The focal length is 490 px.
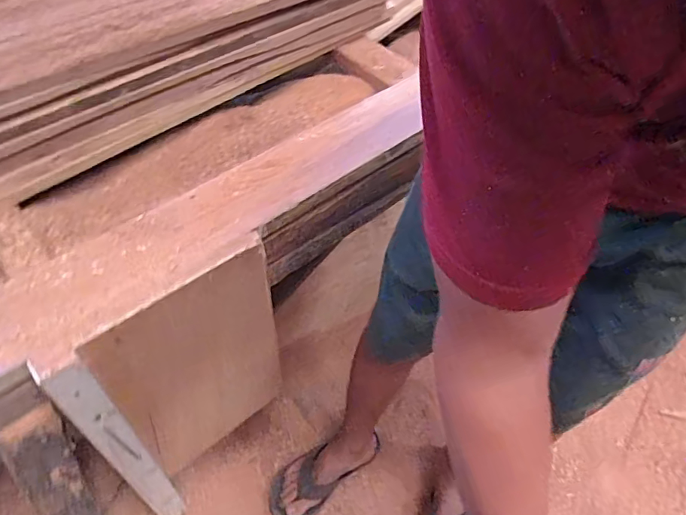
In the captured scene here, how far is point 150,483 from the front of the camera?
0.77 m

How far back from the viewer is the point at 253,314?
2.457ft

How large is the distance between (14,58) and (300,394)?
890 millimetres

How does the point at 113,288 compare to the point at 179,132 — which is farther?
the point at 179,132

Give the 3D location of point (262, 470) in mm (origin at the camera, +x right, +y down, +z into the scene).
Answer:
(-185, 487, 1108)

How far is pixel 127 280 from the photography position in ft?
1.84

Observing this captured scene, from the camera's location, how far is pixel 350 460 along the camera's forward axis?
3.547 feet

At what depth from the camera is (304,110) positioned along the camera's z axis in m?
0.93

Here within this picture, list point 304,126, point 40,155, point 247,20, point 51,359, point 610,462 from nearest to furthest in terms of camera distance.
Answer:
point 51,359 < point 40,155 < point 247,20 < point 304,126 < point 610,462

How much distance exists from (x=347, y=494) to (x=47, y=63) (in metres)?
0.98

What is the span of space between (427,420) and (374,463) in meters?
0.17

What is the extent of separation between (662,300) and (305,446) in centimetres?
82.2

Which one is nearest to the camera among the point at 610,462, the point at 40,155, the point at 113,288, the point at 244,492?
the point at 113,288

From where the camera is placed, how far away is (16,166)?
675mm

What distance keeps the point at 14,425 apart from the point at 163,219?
0.974ft

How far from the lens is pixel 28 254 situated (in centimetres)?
65.5

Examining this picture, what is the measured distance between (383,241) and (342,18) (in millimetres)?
497

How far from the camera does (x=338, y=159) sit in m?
0.72

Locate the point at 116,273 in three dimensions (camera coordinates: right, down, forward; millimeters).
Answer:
(-273, 20, 569)

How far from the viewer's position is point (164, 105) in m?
0.78

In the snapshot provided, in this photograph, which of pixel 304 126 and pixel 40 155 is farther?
pixel 304 126

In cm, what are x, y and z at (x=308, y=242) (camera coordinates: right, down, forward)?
(-5.2, -2.2, 73.4)

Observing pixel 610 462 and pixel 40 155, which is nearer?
pixel 40 155
